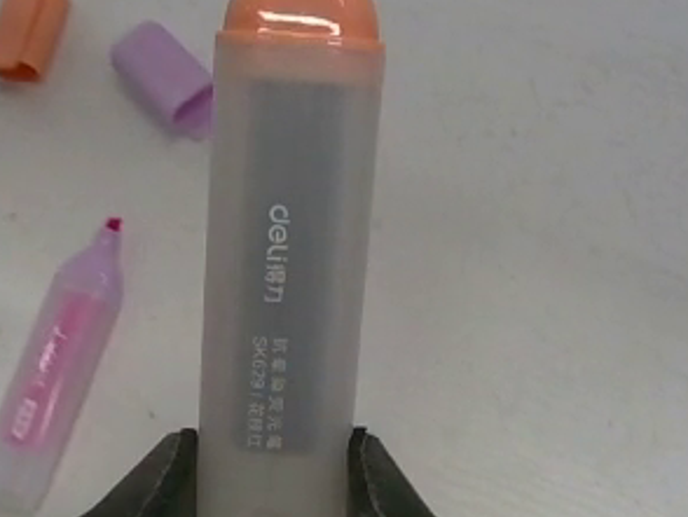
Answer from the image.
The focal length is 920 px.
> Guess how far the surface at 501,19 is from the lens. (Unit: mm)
351 mm
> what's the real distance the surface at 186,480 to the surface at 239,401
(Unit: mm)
15 mm
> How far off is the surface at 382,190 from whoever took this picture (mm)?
325 mm
